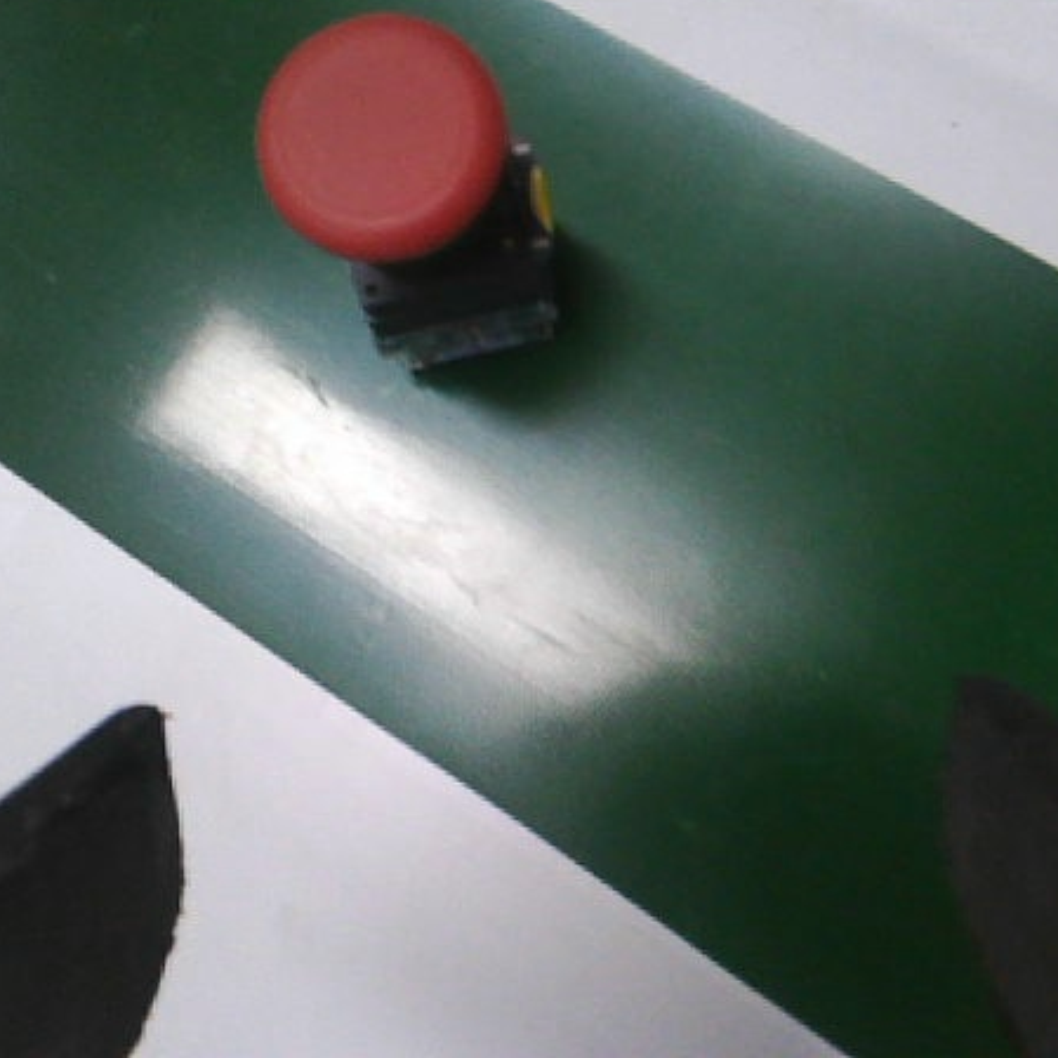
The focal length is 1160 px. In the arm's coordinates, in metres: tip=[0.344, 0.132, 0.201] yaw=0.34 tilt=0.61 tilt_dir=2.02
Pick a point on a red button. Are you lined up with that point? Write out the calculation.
Red button: pixel (380, 121)
Going straight down, the gripper lands at: (622, 769)
Gap right in the picture ≈ -0.028 m
Gap up in the picture ≈ 0.092 m
Picture right, in the arm's axes = (cos(yaw), sin(yaw)) = (cos(0.34), sin(0.34)) = (0.943, 0.333)
Picture up, in the arm's axes = (-sin(yaw), cos(yaw)) = (-0.333, 0.943)
Move = gap right · picture right + gap up · picture up = -0.028 · (0.943, 0.333) + 0.092 · (-0.333, 0.943) = (-0.057, 0.077) m
Goal = tip + move = (0.344, 0.132) + (-0.057, 0.077) = (0.287, 0.209) m
Distance to move = √((-0.057)² + 0.077²) = 0.096 m
Lined up (within 0.02 m)? 0.096 ≥ 0.02, so no
